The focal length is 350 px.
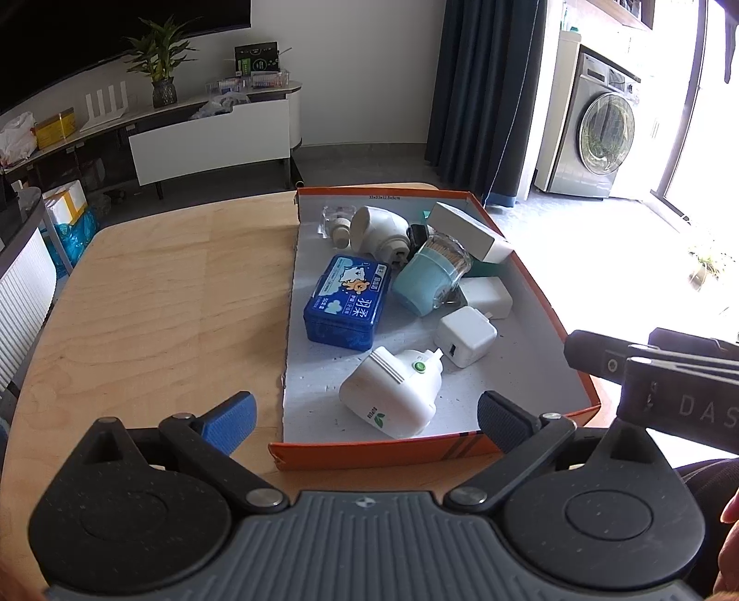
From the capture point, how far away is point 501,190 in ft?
4.079

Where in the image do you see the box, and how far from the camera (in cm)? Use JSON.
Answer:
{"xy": [434, 451], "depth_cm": 19.9}

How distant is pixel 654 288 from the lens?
1111 millimetres

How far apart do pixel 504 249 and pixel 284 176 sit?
130.8 centimetres

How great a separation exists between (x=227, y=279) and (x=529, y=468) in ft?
1.071

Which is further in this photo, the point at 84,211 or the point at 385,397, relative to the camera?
the point at 84,211

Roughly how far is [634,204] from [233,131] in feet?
7.951

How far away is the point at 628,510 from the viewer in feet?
0.150

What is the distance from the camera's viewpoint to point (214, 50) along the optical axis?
1.035 metres

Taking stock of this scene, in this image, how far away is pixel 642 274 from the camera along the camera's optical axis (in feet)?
3.811

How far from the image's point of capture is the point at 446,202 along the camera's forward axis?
0.416 m

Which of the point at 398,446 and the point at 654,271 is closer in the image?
the point at 398,446

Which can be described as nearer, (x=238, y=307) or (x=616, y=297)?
(x=238, y=307)

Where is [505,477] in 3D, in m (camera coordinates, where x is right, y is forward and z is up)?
(0.030, 0.066, -0.035)

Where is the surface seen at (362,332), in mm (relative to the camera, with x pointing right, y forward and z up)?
(-5, 262, -11)

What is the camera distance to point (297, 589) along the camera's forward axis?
0.125ft

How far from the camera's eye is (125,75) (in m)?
0.919

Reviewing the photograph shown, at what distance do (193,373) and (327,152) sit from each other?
62.32 inches
